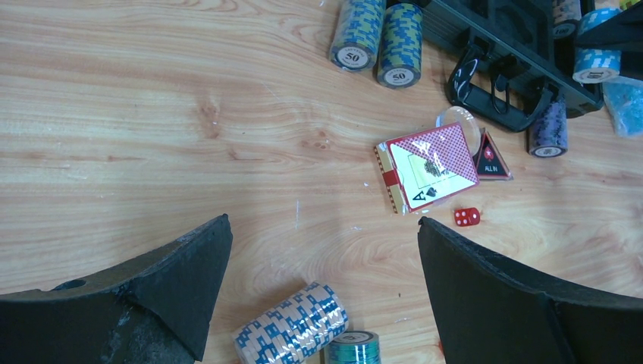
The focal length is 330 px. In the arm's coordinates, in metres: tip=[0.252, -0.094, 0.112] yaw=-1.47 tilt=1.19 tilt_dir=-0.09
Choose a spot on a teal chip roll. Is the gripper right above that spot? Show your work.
Teal chip roll: pixel (358, 32)
Spot straight below the gripper: (263, 241)
Error right in the picture: about 0.057 m
Error up in the picture: about 0.170 m
Picture right, in the arm's axes = (cos(yaw), sin(yaw)) = (cos(-1.47), sin(-1.47)) = (0.101, -0.995)
Picture up, in the arm's axes = (-sin(yaw), cos(yaw)) = (0.995, 0.101)
Move = error right * picture right + error up * picture up = 0.057 * (0.101, -0.995) + 0.170 * (0.995, 0.101) = (0.175, -0.040) m
New position = tip + move = (0.252, -0.094) + (0.175, -0.040) = (0.427, -0.134) m
Length of the move = sqrt(0.175^2 + (-0.040)^2) = 0.180 m
Lined up (within 0.02 m)? 0.180 >= 0.02, so no
